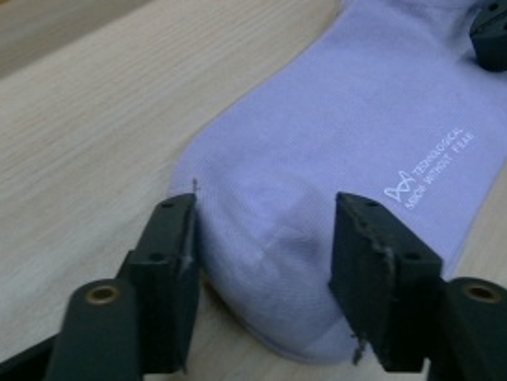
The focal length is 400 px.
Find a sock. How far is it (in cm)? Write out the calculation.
Pixel: (383, 121)
Opposite edges: (289, 66), (465, 237)
Apparent size = √((465 − 289)² + (237 − 66)²) = 245 px
Actual size ≈ 7.9 cm
Depth = focal length × actual size / apparent size = 400 × 7.9 / 245 = 12.9 cm
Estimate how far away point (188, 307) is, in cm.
7.7
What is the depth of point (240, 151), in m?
0.114
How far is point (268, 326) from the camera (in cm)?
9.0
